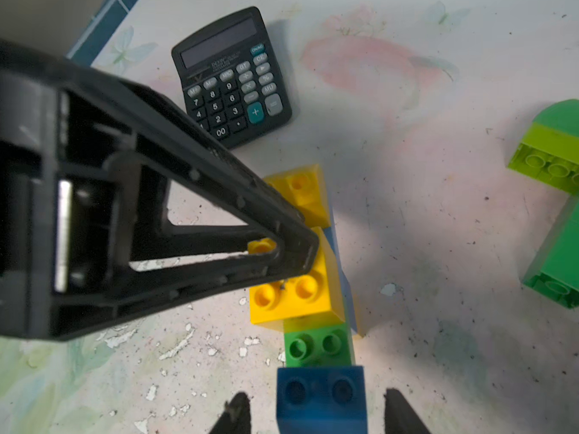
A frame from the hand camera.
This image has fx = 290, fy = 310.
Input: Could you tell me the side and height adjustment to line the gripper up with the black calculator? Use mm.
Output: Roughly 103mm left and 106mm up.
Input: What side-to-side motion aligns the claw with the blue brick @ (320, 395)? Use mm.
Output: Roughly 3mm right for the blue brick @ (320, 395).
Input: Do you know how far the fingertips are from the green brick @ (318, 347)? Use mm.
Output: About 30mm from the green brick @ (318, 347).
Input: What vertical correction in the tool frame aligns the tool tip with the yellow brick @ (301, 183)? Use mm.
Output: 48mm up relative to the gripper axis.
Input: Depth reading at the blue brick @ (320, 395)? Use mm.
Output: Approximately 100mm.
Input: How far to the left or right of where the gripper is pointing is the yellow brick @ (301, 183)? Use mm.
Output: Approximately 5mm left.
